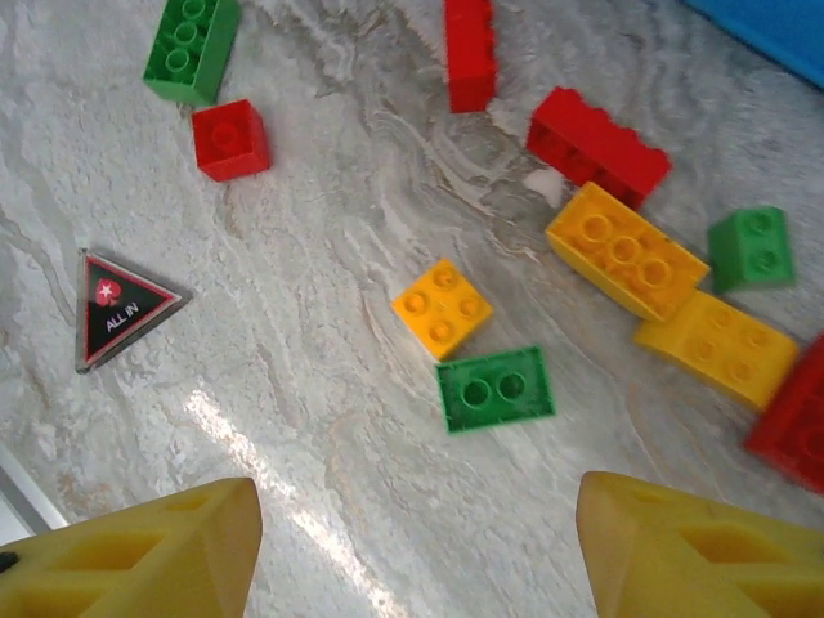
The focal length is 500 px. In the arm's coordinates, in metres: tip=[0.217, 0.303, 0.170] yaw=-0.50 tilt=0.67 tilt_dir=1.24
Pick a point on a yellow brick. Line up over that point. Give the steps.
Yellow brick: at (648, 273)
Spot straight below the gripper: (460, 450)
Offset right in the picture ≈ 0.088 m
Offset up in the picture ≈ 0.075 m
Picture right, in the arm's axes = (cos(yaw), sin(yaw)) = (cos(-0.50), sin(-0.50)) = (0.878, -0.479)
Picture up, in the arm's axes = (-sin(yaw), cos(yaw)) = (0.479, 0.878)
Move = offset right × picture right + offset up × picture up = 0.088 × (0.878, -0.479) + 0.075 × (0.479, 0.878) = (0.113, 0.024) m
Target = tip + move = (0.217, 0.303) + (0.113, 0.024) = (0.330, 0.327) m
Length of the move = √(0.113² + 0.024²) = 0.116 m
Lined up before moving (within 0.02 m)? 0.116 ≥ 0.02, so no
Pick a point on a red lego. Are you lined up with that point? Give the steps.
Red lego: at (573, 135)
Spot straight below the gripper: (460, 450)
Offset right in the picture ≈ 0.059 m
Offset up in the picture ≈ 0.137 m
Picture right, in the arm's axes = (cos(yaw), sin(yaw)) = (cos(-0.50), sin(-0.50)) = (0.878, -0.479)
Picture up, in the arm's axes = (-sin(yaw), cos(yaw)) = (0.479, 0.878)
Move = offset right × picture right + offset up × picture up = 0.059 × (0.878, -0.479) + 0.137 × (0.479, 0.878) = (0.117, 0.092) m
Target = tip + move = (0.217, 0.303) + (0.117, 0.092) = (0.334, 0.395) m
Length of the move = √(0.117² + 0.092²) = 0.149 m
Lined up (within 0.02 m)? 0.149 ≥ 0.02, so no
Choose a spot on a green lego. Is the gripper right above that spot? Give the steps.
Green lego: at (493, 389)
Spot straight below the gripper: (460, 450)
Offset right in the picture ≈ 0.017 m
Offset up in the picture ≈ 0.027 m
Picture right, in the arm's axes = (cos(yaw), sin(yaw)) = (cos(-0.50), sin(-0.50)) = (0.878, -0.479)
Picture up, in the arm's axes = (-sin(yaw), cos(yaw)) = (0.479, 0.878)
Move = offset right × picture right + offset up × picture up = 0.017 × (0.878, -0.479) + 0.027 × (0.479, 0.878) = (0.028, 0.016) m
Target = tip + move = (0.217, 0.303) + (0.028, 0.016) = (0.245, 0.319) m
Length of the move = √(0.028² + 0.016²) = 0.032 m
Lined up (within 0.02 m)? 0.032 ≥ 0.02, so no
